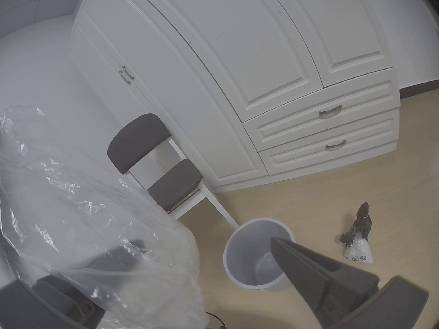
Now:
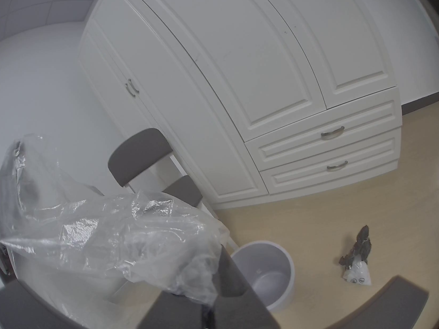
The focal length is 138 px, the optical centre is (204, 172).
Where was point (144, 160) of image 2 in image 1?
[143, 145]
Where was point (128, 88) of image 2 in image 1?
[123, 75]
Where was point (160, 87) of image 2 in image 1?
[156, 72]
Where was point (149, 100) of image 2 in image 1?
[145, 85]
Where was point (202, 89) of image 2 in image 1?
[197, 71]
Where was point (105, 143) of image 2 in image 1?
[102, 133]
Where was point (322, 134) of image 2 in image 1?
[319, 113]
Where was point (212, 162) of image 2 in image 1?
[211, 145]
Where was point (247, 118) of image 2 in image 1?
[244, 98]
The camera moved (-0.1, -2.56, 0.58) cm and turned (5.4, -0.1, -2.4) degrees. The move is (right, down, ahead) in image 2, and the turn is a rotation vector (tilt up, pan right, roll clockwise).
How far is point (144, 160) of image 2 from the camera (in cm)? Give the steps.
Match in image 1: (143, 145)
Lens distortion: small
Without the rotation = (143, 145) rotated by (-5.4, 0.1, 2.4) degrees = (145, 156)
Disparity in y = 156 - 160 = -4 px, too small to triangulate
Depth ≈ 74.7 cm
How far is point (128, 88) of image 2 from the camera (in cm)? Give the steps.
Match in image 1: (123, 75)
Lens distortion: too large to triangulate
Depth ≈ 69.3 cm
